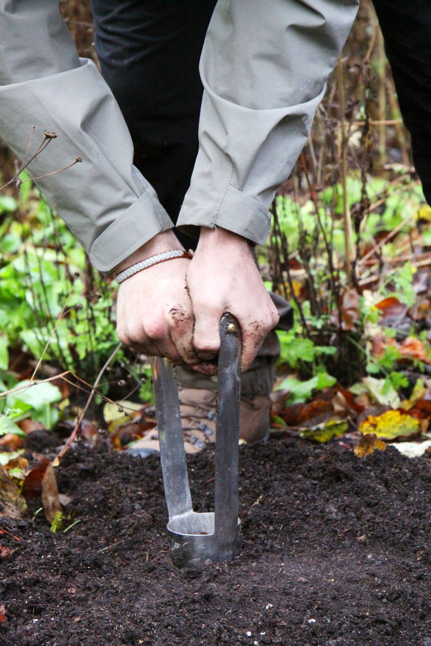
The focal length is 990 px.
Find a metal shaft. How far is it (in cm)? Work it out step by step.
Location: (227, 439)
Endpoints: (224, 559), (229, 315)
Size in the image = √((229 − 224)² + (559 − 315)²) = 244 px
Actual size ≈ 22.6 cm
Depth = focal length × actual size ÷ size in the image = 990 × 22.6 ÷ 244 = 91.7 cm
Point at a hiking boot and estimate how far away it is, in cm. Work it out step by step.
Location: (205, 420)
Endpoints: (128, 446), (268, 408)
Size in the image = √((268 − 128)² + (446 − 408)²) = 145 px
Actual size ≈ 18.9 cm
Depth = focal length × actual size ÷ size in the image = 990 × 18.9 ÷ 145 = 129.0 cm
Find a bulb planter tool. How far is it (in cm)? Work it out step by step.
Location: (182, 516)
Endpoints: (198, 566), (223, 314)
Size in the image = √((223 − 198)² + (566 − 314)²) = 253 px
Actual size ≈ 24.1 cm
Depth = focal length × actual size ÷ size in the image = 990 × 24.1 ÷ 253 = 94.3 cm
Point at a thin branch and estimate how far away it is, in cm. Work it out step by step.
Location: (85, 410)
Endpoints: (56, 466), (119, 343)
Size in the image = √((119 − 56)² + (466 − 343)²) = 138 px
Actual size ≈ 15.7 cm
Depth = focal length × actual size ÷ size in the image = 990 × 15.7 ÷ 138 = 112.6 cm
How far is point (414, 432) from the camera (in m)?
1.253
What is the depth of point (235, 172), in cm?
88.1
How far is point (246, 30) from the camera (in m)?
0.870
